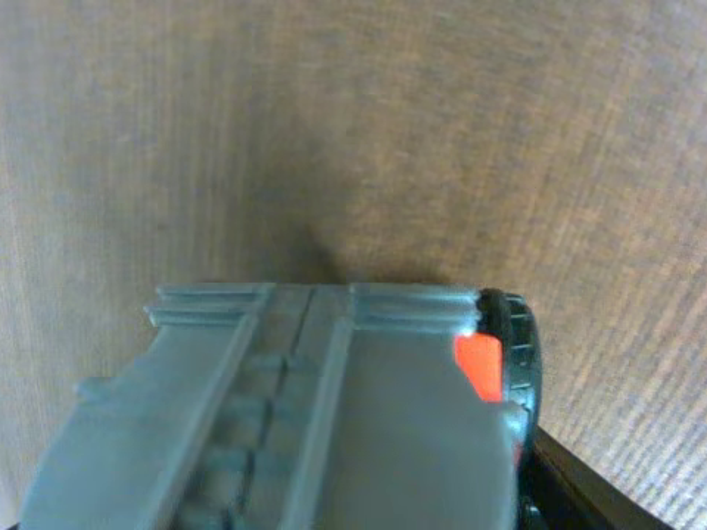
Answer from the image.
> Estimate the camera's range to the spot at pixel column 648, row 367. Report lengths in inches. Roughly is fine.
About 4 in
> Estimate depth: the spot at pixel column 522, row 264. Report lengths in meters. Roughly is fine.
About 0.11 m
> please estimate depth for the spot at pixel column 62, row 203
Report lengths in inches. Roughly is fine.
About 7 in
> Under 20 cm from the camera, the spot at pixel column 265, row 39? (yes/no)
Yes
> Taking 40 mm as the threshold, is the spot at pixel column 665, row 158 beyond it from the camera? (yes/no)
Yes
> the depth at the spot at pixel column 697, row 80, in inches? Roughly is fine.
About 3 in
